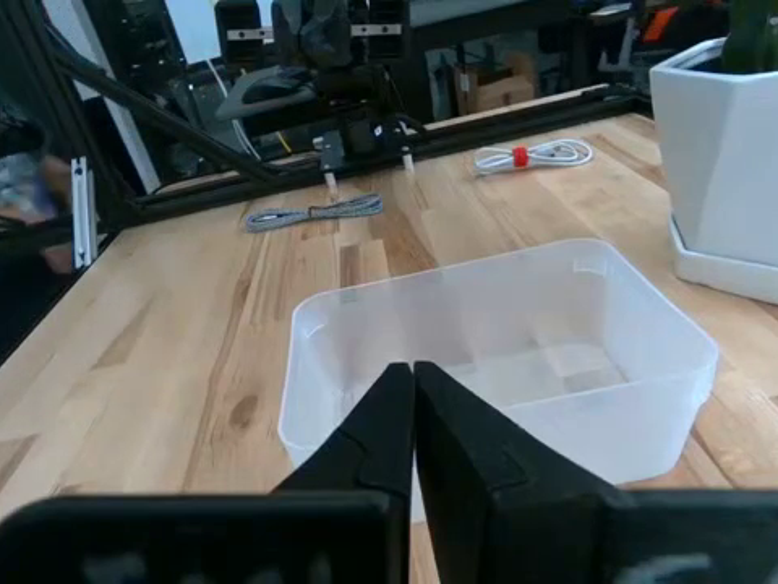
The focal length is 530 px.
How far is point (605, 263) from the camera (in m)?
0.318
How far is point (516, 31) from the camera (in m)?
1.047
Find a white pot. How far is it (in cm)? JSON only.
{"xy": [769, 132], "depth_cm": 28.2}
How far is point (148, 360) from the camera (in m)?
0.435
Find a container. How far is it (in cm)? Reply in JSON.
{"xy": [545, 323], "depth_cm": 34.7}
